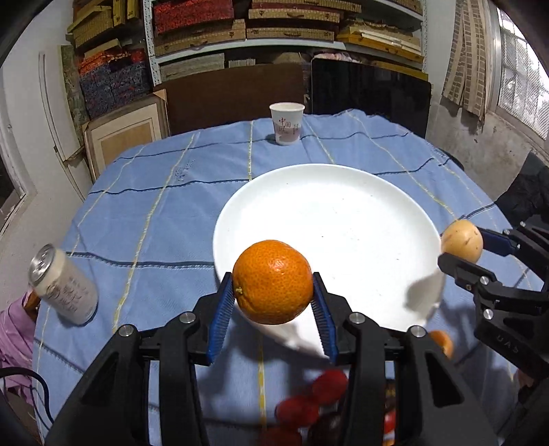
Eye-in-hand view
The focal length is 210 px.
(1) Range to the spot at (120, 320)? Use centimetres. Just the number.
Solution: 17.0
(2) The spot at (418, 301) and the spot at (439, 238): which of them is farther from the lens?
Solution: spot at (439, 238)
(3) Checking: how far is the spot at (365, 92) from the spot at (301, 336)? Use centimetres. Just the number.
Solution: 140.4
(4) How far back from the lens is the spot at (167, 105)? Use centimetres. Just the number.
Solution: 98.9
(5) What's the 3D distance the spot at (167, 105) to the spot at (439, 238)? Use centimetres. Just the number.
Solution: 135.1
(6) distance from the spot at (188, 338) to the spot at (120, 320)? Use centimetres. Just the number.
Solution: 18.1
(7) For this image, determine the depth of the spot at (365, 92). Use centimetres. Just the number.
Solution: 103.6
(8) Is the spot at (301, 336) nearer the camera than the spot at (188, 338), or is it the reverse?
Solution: spot at (188, 338)
